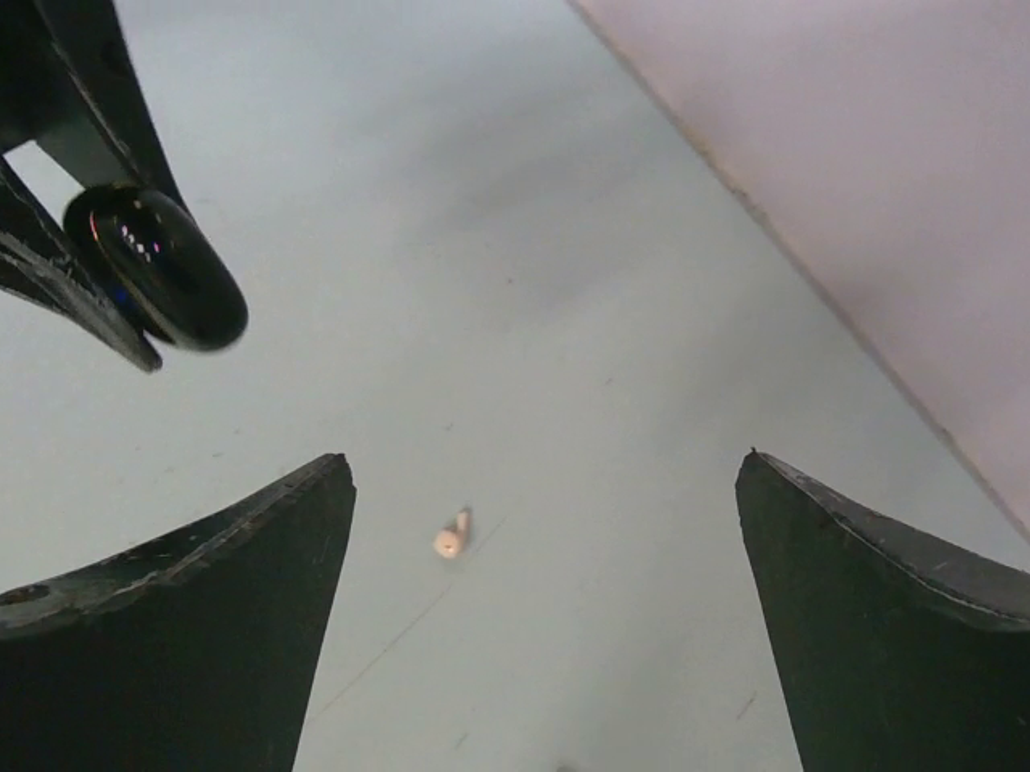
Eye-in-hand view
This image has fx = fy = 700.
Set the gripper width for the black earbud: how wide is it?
30 millimetres
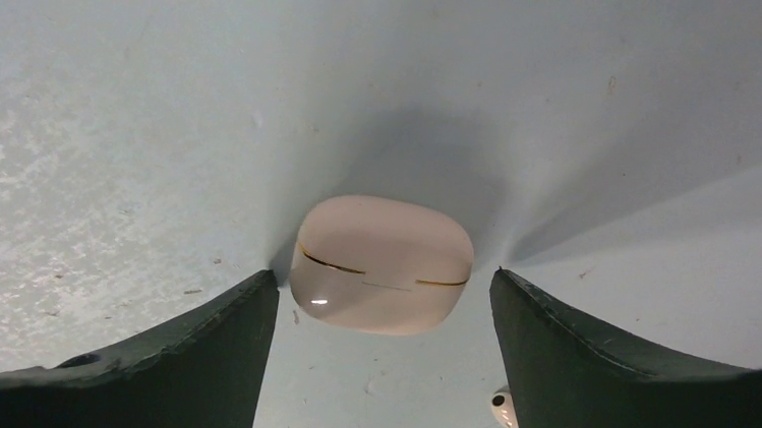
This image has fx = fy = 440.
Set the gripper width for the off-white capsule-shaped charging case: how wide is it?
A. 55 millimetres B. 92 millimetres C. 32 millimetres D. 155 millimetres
A
